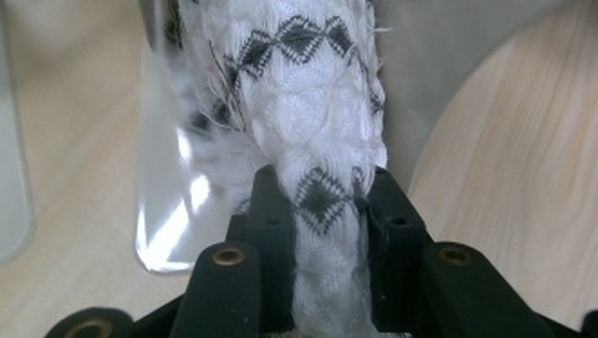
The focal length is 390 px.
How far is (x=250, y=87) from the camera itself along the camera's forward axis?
3.44 inches

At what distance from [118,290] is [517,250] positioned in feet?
0.446

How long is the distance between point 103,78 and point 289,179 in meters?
0.100

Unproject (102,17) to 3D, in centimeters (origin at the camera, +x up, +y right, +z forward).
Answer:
(6.2, -8.0, 15.6)

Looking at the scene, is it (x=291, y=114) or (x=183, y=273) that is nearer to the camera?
(x=291, y=114)

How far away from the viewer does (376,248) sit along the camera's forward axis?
8.0 cm

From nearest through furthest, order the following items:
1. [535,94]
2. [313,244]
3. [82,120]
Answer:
[313,244] → [82,120] → [535,94]

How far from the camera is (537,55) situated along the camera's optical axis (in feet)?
0.605

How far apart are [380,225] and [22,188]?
115 millimetres

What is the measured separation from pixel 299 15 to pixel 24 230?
0.346 feet

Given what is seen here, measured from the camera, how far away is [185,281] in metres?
0.121

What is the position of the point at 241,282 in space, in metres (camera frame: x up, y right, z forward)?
(-0.019, -0.010, 0.064)

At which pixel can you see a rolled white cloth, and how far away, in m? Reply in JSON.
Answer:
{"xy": [297, 71], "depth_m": 0.086}

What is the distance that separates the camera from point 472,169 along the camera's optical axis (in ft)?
0.504

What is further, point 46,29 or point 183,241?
point 46,29

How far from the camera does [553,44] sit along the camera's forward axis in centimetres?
18.9

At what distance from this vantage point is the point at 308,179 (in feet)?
0.275

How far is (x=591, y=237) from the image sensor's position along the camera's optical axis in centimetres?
15.0
